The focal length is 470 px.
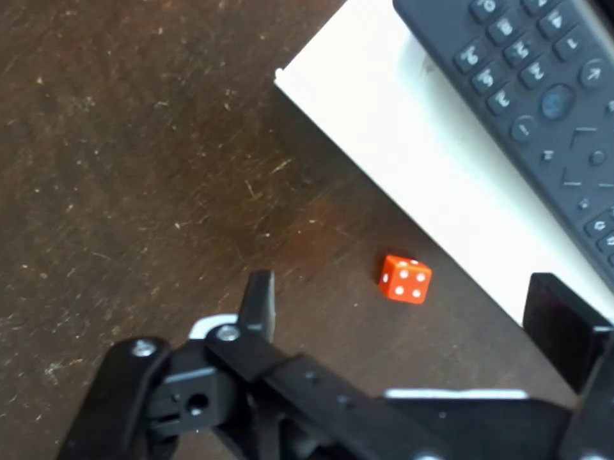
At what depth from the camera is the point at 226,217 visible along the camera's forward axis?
0.619 feet

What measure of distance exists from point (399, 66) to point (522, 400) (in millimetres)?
131

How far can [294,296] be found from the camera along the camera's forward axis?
0.199 metres

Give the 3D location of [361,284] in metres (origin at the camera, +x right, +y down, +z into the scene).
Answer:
(0.023, 0.023, 0.201)

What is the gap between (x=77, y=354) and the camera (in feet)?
0.635

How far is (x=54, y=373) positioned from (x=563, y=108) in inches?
8.68

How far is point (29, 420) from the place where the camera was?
197 mm

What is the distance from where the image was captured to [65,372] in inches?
7.66

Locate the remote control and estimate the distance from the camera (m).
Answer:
(574, 147), 0.168 m

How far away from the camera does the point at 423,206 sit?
19.5 cm

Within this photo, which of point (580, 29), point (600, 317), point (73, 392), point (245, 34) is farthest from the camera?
point (73, 392)

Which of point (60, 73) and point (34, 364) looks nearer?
point (60, 73)

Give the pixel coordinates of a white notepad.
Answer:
(376, 128)

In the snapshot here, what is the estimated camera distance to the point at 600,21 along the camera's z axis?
6.88 inches

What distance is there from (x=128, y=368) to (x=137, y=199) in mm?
98

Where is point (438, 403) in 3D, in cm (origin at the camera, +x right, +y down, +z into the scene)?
(2.6, 3.5, 9.4)

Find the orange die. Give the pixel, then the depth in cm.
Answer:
(405, 278), 18.9 cm

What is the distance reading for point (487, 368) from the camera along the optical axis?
0.712 feet

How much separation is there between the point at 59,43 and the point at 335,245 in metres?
0.127

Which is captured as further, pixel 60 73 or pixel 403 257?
pixel 403 257
